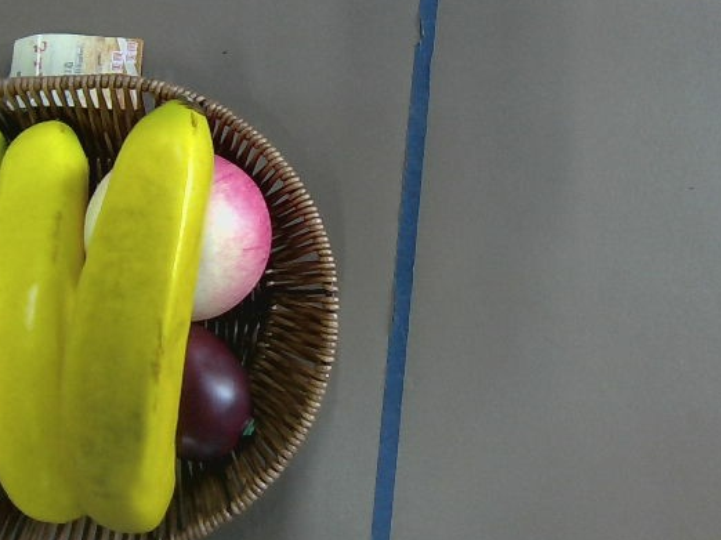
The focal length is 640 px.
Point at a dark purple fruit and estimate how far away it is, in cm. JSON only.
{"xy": [209, 392], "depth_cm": 28.9}
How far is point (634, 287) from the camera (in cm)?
34.5
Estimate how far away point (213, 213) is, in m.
0.268
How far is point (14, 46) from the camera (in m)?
0.356
